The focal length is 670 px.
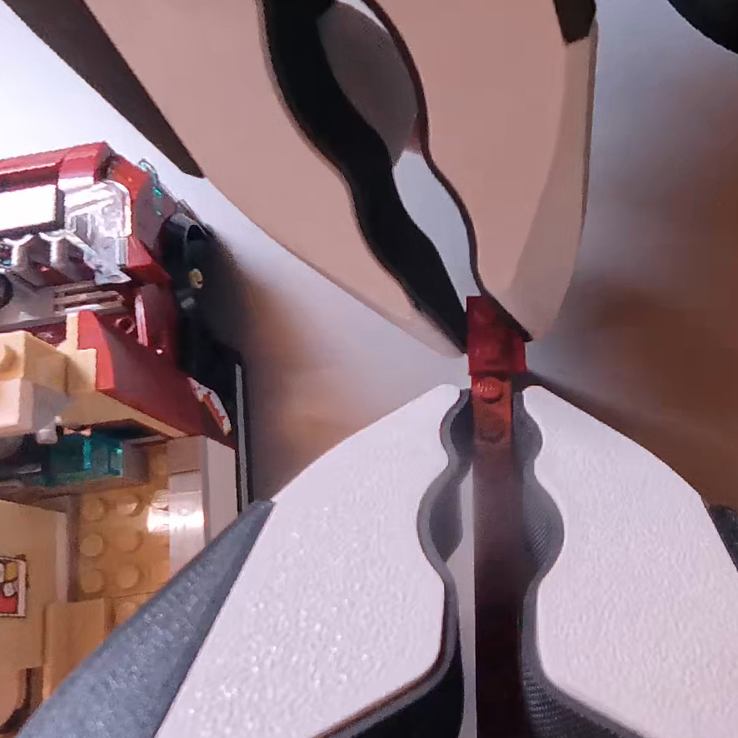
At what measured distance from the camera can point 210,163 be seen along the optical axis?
0.122m

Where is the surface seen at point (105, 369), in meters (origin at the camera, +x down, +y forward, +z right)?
(0.002, 0.130, -0.043)

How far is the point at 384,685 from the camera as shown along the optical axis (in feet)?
0.221

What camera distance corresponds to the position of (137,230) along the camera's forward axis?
167 millimetres

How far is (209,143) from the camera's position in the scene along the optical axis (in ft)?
0.392

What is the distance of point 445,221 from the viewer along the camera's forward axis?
19.0cm

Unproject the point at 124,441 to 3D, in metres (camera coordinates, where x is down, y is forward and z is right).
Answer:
(0.017, 0.157, -0.049)

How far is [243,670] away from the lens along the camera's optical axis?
0.072 m

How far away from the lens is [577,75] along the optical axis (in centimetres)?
9.3

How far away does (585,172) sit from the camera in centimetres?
10.6

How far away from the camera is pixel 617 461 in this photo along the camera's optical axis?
97 mm
